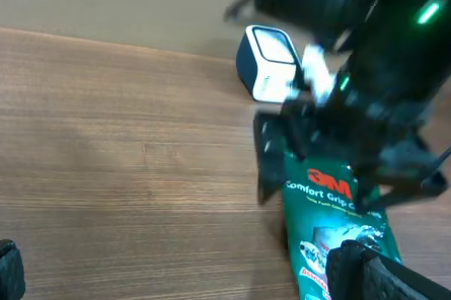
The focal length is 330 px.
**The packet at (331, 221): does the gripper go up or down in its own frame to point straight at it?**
Move the gripper down.

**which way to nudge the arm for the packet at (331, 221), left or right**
Confirmed: right.

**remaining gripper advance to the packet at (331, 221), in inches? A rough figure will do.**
About 6 in along the axis.

